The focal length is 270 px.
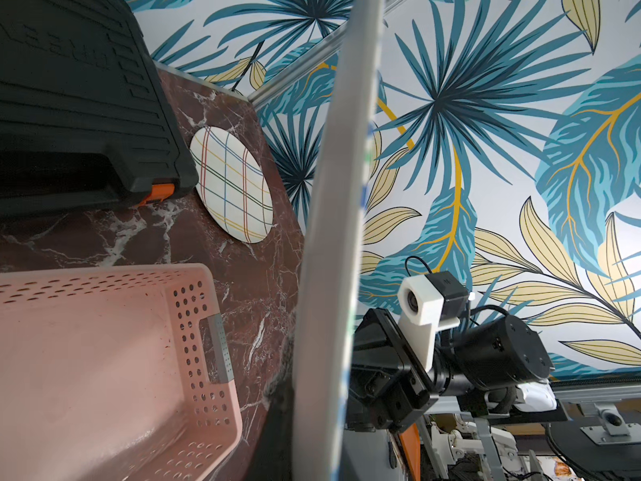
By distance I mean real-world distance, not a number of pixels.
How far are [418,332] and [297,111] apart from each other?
737 mm

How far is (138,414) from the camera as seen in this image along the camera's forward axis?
0.971 ft

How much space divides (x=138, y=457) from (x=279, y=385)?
334mm

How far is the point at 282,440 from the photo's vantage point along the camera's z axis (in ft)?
0.217

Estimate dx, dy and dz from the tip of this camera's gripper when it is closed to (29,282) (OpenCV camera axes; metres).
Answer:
(-0.221, -0.019, 0.098)

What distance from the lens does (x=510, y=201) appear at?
2.303 ft

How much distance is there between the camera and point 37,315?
0.242 m

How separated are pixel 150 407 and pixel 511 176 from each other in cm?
83.2

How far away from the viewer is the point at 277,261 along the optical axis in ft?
2.201

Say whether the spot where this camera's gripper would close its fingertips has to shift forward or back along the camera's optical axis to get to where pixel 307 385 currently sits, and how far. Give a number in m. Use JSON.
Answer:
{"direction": "back", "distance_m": 0.030}

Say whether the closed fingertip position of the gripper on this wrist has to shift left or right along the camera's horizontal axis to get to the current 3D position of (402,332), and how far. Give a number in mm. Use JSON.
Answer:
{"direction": "right", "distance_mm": 91}

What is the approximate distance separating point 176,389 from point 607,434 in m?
0.955

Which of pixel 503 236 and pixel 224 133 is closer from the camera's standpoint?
pixel 224 133

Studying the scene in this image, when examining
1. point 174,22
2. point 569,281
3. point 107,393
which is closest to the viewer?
point 107,393

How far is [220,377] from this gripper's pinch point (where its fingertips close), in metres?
0.290

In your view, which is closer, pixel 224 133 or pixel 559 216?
pixel 224 133

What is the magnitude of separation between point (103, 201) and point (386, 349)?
339 mm

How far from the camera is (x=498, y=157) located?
68.9 cm

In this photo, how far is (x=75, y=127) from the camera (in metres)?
0.253

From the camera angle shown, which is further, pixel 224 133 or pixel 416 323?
pixel 224 133

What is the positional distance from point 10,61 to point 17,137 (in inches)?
2.80

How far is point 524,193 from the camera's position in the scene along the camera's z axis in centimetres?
69.0

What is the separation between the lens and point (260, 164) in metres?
0.732

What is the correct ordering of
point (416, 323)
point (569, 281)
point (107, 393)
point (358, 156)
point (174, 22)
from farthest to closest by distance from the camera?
1. point (569, 281)
2. point (174, 22)
3. point (107, 393)
4. point (416, 323)
5. point (358, 156)

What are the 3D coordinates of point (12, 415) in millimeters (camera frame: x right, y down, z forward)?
(-266, 141, 210)

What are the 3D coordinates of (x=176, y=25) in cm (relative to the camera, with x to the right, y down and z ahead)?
(-26.4, -36.9, 47.0)

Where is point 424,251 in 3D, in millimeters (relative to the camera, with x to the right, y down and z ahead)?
(290, 29, 790)
